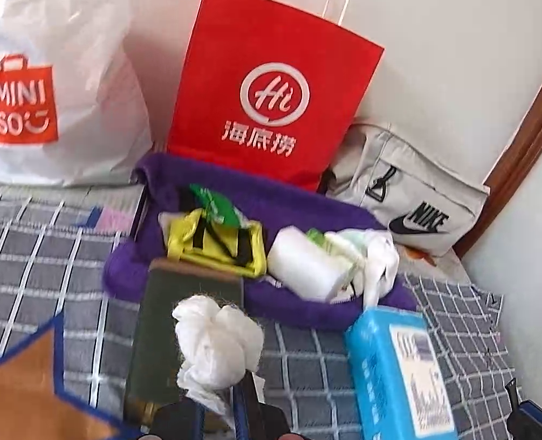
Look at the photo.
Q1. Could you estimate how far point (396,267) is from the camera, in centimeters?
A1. The depth is 39.5 cm.

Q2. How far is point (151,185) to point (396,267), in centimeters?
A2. They're about 31.2 cm apart.

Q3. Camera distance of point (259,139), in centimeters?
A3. 43.3 cm from the camera.

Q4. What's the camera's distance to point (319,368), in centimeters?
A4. Estimated at 30.1 cm.

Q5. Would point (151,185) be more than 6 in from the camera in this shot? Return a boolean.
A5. true

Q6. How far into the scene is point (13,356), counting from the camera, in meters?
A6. 0.187 m, roughly.

